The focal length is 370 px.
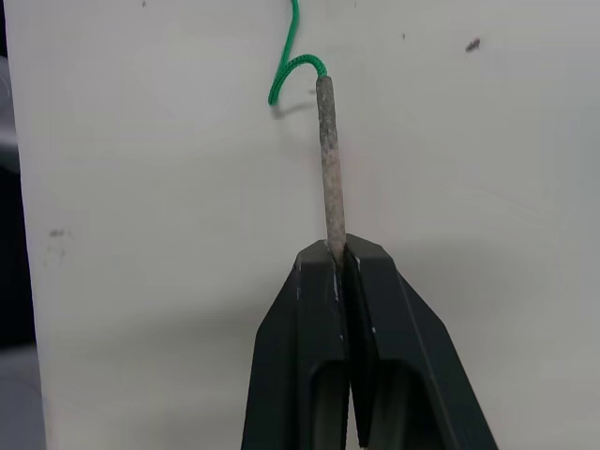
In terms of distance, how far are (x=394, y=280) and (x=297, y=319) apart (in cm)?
2.1

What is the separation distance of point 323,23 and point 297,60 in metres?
0.02

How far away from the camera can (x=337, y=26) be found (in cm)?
12.7

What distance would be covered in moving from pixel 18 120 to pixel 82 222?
0.04m

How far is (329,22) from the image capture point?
0.13 meters

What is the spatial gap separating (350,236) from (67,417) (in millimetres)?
95

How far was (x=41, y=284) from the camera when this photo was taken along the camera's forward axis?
0.12 m

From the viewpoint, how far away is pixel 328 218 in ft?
0.31

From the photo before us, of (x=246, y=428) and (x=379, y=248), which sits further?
(x=379, y=248)

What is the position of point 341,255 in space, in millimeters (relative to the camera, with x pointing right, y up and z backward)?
(10, -8, -87)

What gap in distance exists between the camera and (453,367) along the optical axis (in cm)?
6.1

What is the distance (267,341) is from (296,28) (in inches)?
4.30

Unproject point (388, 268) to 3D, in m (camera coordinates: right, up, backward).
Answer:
(0.018, -0.009, -0.075)

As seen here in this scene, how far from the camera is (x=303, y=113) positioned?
0.397ft

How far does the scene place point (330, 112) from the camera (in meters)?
0.10

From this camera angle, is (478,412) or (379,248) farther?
(379,248)

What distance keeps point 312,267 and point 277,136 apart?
61 millimetres

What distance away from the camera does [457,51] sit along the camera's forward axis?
5.05 inches

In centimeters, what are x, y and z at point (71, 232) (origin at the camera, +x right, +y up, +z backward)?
(-7.6, -0.4, -12.1)

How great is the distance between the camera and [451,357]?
6.2 centimetres
